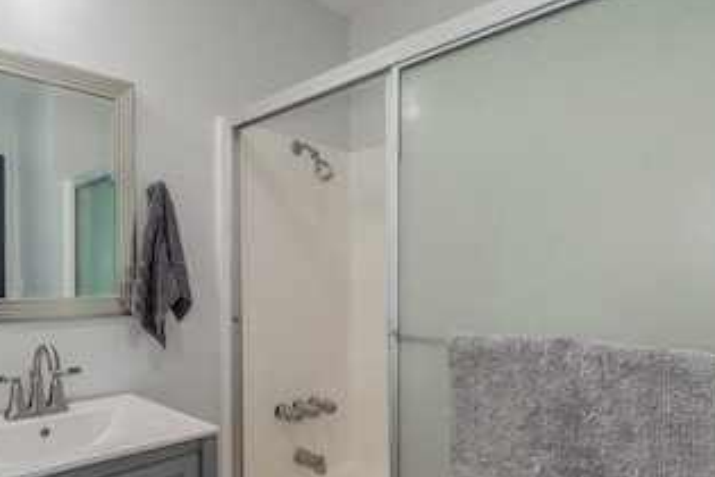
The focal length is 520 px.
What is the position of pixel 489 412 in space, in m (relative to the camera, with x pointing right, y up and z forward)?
(0.28, -0.41, 1.28)

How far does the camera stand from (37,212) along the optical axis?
1311 millimetres

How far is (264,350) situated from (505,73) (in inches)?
47.6

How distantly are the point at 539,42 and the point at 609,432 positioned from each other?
84 centimetres

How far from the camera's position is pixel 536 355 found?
1239mm

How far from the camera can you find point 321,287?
225 cm

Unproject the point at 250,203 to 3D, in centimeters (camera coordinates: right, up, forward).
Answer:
(-42, 12, 193)

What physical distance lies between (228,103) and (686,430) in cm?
159

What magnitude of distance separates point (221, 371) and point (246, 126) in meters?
0.89

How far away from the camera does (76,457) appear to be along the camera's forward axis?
94 centimetres

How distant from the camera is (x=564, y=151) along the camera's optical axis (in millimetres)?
1282

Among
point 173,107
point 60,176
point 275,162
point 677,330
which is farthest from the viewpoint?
point 275,162

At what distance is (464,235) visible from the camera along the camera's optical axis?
138 centimetres

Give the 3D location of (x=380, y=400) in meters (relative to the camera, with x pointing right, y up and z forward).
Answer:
(0.06, -0.70, 2.21)

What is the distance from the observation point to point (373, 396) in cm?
225

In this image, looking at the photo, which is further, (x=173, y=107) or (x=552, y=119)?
(x=173, y=107)

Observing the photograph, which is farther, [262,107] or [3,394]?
[262,107]

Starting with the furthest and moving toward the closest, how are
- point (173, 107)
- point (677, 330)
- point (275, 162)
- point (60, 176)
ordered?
point (275, 162) → point (173, 107) → point (60, 176) → point (677, 330)

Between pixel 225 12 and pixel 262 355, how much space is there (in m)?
1.28

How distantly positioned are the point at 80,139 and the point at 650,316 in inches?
57.7

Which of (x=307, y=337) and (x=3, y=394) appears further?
(x=307, y=337)

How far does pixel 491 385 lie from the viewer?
1.28 meters

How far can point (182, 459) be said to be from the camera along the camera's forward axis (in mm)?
1150
